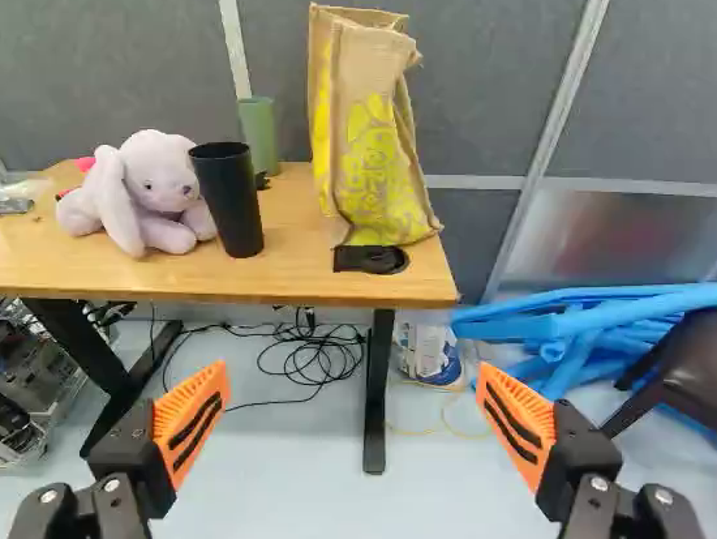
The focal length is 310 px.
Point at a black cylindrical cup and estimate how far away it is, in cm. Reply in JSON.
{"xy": [223, 166], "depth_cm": 41.7}
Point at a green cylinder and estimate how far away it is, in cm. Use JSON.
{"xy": [254, 110], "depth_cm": 71.9}
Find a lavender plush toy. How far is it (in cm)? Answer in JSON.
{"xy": [138, 195], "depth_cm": 48.1}
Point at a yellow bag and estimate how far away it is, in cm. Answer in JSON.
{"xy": [373, 196], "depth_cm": 48.6}
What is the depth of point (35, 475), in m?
0.894
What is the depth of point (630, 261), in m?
1.157
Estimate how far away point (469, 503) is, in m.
0.859
